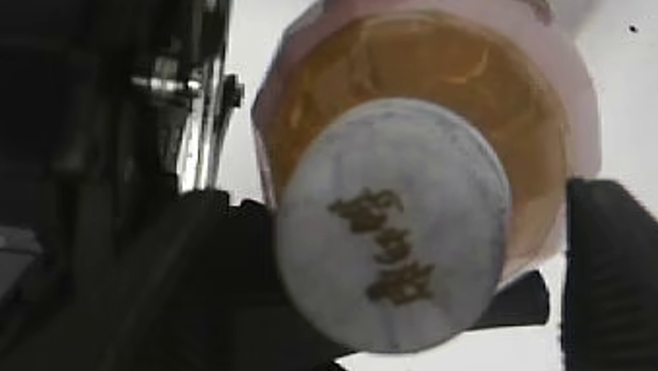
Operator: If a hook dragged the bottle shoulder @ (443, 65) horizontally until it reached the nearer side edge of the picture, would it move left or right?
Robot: right
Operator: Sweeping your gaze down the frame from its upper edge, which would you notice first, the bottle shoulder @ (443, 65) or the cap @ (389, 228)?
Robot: the bottle shoulder
